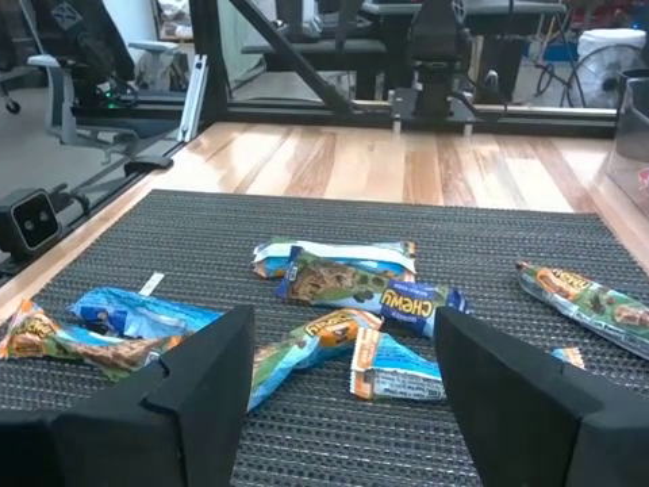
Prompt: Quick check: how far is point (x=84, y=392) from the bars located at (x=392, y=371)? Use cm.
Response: My estimate is 17.9 cm.

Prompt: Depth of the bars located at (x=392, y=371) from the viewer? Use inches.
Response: It's 9.9 in away.

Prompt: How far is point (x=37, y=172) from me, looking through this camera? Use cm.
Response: It's 238.1 cm away.

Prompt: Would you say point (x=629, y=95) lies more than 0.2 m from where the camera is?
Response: yes

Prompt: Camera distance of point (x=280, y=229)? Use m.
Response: Roughly 0.428 m.

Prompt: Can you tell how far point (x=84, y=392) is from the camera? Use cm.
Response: 24.8 cm from the camera.

